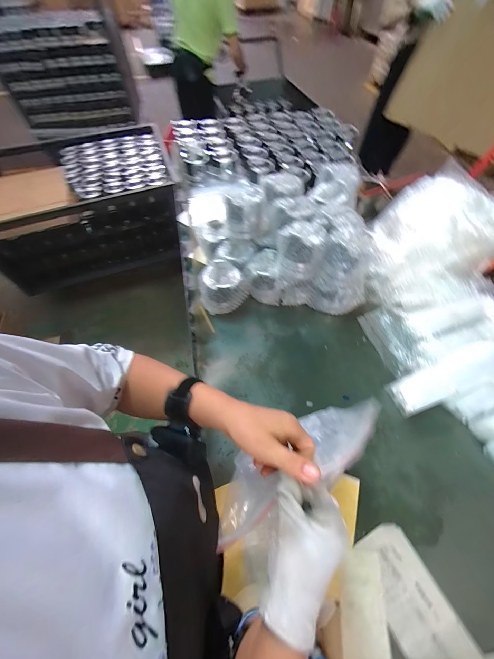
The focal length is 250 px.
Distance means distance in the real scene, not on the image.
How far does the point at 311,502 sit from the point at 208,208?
1045mm

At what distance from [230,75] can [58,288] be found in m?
1.914

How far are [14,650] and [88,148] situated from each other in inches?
83.90

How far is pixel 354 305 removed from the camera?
0.729 m

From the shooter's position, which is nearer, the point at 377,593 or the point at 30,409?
the point at 30,409

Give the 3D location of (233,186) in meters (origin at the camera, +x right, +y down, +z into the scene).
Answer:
(-0.055, -0.579, 1.026)

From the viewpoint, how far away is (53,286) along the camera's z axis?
1.598 m

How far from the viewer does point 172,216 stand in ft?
4.855

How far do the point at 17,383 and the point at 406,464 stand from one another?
0.661m

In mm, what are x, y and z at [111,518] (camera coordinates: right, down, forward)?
(-93, 129, 173)

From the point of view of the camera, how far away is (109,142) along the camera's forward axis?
159.1 cm

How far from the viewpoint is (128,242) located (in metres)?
1.576

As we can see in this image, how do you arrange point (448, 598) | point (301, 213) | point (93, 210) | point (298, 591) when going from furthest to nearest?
point (93, 210), point (301, 213), point (448, 598), point (298, 591)

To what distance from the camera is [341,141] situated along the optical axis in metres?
1.085

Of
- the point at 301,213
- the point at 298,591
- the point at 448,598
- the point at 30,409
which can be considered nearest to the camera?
the point at 30,409

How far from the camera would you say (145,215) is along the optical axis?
1.452 metres

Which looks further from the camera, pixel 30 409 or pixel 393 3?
pixel 393 3

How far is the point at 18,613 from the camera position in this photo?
4.95 inches

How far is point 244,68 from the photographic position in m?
1.728

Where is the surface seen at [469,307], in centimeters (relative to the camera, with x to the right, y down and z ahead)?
(56.6, -5.7, 64.2)

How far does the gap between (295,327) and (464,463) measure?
1.694 ft

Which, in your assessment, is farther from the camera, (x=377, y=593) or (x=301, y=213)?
(x=301, y=213)

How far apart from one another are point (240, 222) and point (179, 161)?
0.691m
